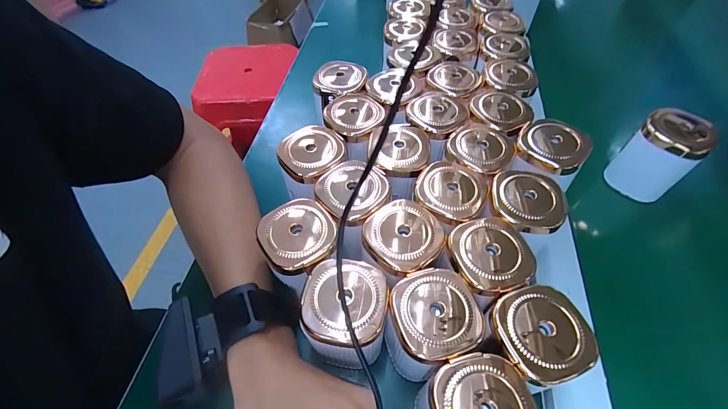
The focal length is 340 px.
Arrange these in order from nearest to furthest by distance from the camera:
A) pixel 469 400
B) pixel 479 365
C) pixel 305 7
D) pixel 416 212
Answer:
pixel 479 365 < pixel 469 400 < pixel 416 212 < pixel 305 7

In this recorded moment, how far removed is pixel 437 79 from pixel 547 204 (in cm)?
16.5

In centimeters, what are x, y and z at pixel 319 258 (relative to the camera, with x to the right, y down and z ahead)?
(-3.0, 3.7, 22.7)

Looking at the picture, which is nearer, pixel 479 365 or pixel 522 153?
pixel 479 365

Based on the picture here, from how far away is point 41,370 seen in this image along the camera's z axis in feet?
0.87

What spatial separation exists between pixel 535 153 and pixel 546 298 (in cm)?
12.7

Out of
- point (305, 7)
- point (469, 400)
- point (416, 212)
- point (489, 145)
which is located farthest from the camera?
point (305, 7)

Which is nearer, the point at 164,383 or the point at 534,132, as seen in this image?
the point at 164,383

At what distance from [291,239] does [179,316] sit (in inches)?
3.98

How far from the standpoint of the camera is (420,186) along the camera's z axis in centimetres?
26.0

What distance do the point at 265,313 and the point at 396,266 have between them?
0.318 feet

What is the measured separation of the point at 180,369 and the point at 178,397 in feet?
0.05

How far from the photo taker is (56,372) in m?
0.27

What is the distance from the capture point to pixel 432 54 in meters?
0.36

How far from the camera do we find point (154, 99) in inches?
10.97

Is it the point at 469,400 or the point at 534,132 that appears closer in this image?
the point at 469,400

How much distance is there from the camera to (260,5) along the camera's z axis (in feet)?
6.40

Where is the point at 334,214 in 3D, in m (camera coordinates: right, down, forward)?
(-0.022, 0.007, 0.252)

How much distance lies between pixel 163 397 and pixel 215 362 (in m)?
0.03

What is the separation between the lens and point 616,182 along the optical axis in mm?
353

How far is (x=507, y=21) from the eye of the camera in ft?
1.35

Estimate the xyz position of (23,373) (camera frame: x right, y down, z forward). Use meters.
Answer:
(-0.263, 0.131, 0.261)

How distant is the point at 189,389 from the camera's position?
0.699 ft
